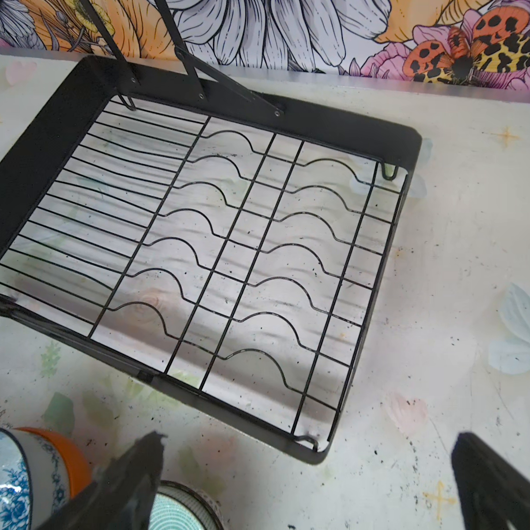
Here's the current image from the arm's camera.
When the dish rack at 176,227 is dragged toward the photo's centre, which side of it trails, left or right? left
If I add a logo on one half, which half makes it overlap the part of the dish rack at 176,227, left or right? left
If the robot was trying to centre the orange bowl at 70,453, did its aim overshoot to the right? yes
